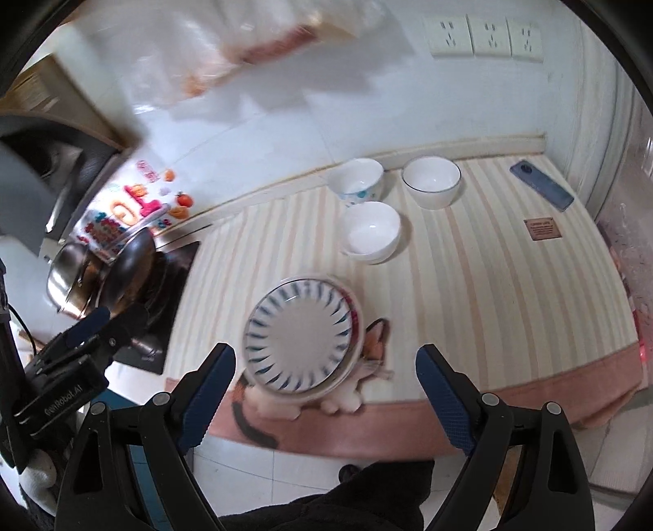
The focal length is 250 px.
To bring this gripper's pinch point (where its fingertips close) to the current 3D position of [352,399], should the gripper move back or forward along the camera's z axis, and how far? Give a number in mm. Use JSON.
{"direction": "forward", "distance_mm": 183}

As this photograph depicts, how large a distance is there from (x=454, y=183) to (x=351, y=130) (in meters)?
0.226

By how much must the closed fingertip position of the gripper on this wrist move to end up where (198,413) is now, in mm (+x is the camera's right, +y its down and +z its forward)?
(-44, 10, -61)

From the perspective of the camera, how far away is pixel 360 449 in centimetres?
27.2

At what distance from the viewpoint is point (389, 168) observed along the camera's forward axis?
501 mm

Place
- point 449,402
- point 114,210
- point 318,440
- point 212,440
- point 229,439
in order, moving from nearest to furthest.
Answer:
point 449,402, point 318,440, point 229,439, point 114,210, point 212,440

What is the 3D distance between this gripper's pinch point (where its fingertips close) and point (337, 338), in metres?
0.214

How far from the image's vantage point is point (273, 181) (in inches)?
22.32

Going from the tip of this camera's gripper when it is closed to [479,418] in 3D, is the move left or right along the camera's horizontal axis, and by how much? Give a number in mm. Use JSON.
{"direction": "right", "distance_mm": 47}

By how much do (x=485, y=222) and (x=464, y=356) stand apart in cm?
23.3

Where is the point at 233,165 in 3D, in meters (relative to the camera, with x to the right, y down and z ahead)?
(-0.213, -0.259, 0.521)

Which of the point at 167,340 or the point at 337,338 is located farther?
the point at 167,340

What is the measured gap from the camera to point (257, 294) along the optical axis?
1.535ft

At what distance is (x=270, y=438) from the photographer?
1.044 ft

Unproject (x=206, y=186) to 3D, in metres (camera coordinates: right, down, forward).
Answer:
(-0.304, -0.233, 0.572)

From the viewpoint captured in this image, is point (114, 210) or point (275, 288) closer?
point (275, 288)

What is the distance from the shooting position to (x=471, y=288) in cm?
32.5

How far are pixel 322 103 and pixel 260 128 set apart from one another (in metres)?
0.137

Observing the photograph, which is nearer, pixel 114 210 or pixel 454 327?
pixel 454 327

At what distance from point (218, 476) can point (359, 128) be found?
5.273 feet

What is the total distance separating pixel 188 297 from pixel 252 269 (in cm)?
19.7

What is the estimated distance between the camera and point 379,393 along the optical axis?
0.304 meters

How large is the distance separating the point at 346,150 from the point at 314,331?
1.221 ft

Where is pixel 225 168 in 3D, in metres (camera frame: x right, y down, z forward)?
(-0.236, -0.256, 0.526)

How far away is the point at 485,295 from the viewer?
310mm

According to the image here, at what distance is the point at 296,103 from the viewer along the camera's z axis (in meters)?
0.391

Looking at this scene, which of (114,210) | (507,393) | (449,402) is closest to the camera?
(449,402)
